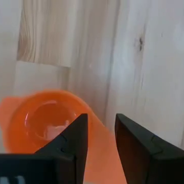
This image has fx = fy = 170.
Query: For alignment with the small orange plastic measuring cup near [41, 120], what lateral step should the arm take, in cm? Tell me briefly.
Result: From here, 4.7 centimetres to the left.
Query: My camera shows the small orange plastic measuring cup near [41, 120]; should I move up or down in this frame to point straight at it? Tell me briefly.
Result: Shift down, then it points at the small orange plastic measuring cup near [41, 120].
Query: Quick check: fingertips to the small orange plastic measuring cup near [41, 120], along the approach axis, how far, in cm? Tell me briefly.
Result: I'd say 2.2 centimetres.
